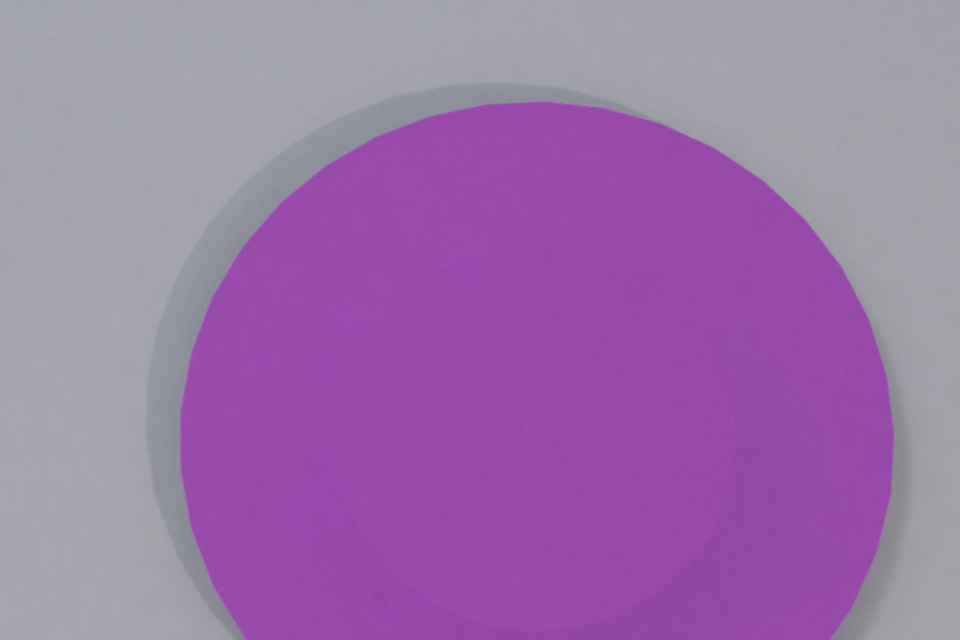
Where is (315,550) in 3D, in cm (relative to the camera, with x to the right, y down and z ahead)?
(-4.8, 6.7, 57.6)

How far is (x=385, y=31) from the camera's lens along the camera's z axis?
64.6 centimetres

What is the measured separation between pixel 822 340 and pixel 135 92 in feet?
0.759

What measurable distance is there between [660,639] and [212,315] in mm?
163

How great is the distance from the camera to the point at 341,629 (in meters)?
0.566

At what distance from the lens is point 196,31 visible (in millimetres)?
646

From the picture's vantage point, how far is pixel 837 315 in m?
0.596

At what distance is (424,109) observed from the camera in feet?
2.086

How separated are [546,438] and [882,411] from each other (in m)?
0.099

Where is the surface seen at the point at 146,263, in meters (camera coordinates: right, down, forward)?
(-0.103, -0.018, 0.618)

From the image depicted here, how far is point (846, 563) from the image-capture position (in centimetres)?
57.0

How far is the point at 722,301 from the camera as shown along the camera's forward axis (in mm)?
604

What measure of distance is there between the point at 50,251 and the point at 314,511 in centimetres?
12.1

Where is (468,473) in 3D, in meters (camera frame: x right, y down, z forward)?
(-0.003, 0.045, 0.589)

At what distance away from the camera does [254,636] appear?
1.846 feet

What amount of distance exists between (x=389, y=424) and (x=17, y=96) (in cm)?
16.5

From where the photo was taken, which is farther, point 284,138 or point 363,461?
point 284,138

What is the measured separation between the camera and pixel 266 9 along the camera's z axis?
25.54 inches

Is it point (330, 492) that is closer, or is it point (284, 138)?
point (330, 492)

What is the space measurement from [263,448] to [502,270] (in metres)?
0.092
